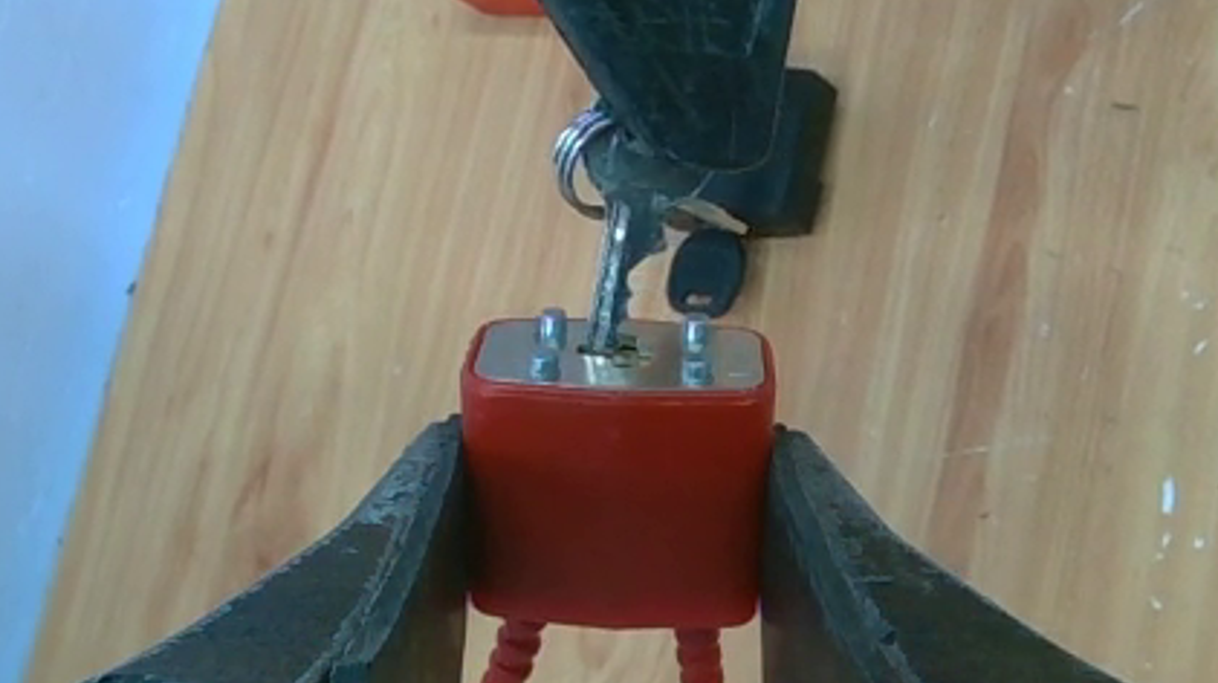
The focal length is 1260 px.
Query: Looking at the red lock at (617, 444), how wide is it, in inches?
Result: 1.2 inches
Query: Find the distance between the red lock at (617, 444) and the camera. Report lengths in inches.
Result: 5.1 inches
